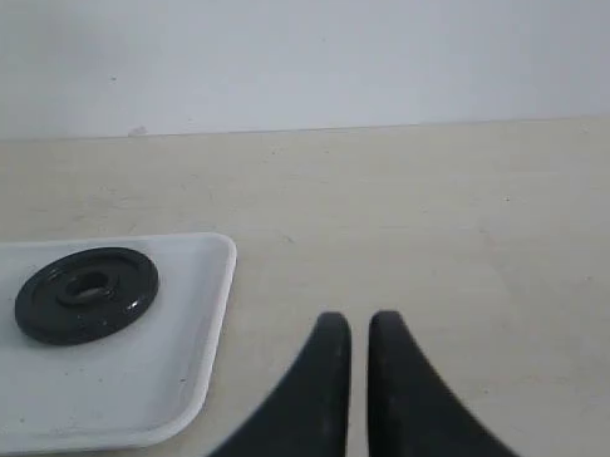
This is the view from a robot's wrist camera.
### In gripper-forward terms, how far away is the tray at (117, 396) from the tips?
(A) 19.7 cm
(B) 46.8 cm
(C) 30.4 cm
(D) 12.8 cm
A

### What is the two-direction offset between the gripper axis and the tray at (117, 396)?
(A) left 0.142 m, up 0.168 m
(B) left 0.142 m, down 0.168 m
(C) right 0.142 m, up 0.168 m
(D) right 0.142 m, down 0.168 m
B

